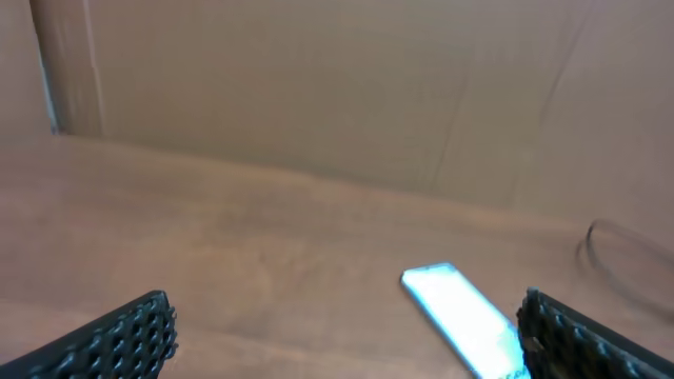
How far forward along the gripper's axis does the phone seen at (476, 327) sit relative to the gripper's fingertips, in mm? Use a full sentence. The phone seen at (476, 327) lies ahead of the gripper tips, along the gripper axis, by 176 millimeters.
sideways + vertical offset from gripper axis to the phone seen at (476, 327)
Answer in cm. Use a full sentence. In the gripper frame, pointing the fingers straight at the phone seen at (476, 327) calls for a shift of 14 centimeters right and 20 centimeters down.
